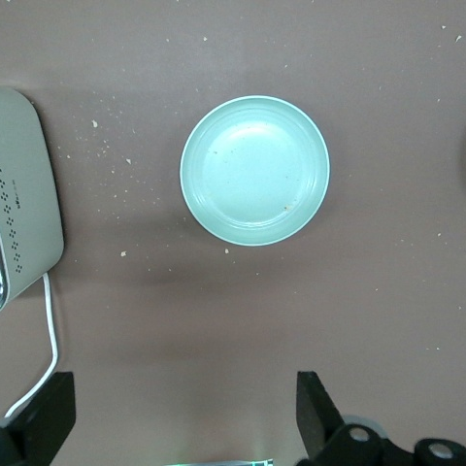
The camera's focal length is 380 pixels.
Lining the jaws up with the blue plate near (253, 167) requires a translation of 6.9 centimeters to the right and 12.6 centimeters up.
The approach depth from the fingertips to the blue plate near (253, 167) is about 36.5 centimeters.
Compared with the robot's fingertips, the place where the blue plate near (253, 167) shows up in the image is higher.
